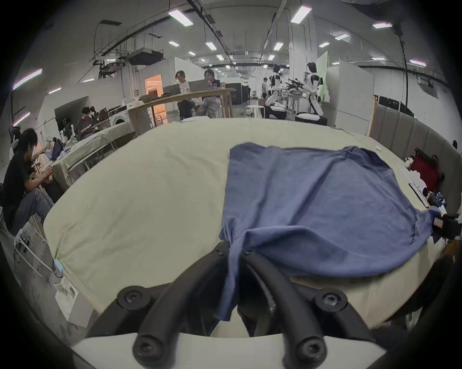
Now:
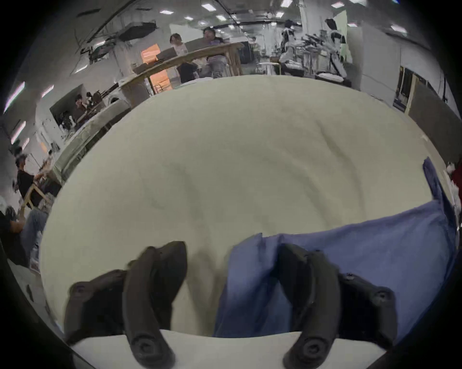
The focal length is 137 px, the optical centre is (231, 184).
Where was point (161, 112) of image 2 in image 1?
[178, 137]
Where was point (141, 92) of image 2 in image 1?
[144, 119]
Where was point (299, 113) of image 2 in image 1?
[260, 142]
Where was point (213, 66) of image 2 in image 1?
[209, 105]
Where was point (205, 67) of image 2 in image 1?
[202, 106]
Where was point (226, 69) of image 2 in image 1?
[219, 109]
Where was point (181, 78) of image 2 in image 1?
[180, 113]
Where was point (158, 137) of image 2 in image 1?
[183, 149]
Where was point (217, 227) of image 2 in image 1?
[220, 173]
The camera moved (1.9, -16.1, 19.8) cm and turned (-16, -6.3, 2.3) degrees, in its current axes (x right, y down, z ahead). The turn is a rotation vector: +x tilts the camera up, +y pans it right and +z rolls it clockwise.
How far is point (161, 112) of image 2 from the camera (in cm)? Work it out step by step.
In image 1: (178, 137)
Lens distortion: too large to triangulate
Depth by eye ≈ 38.1 cm
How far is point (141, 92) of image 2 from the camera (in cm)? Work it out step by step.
In image 1: (144, 119)
Lens distortion: too large to triangulate
Depth by eye ≈ 160.1 cm
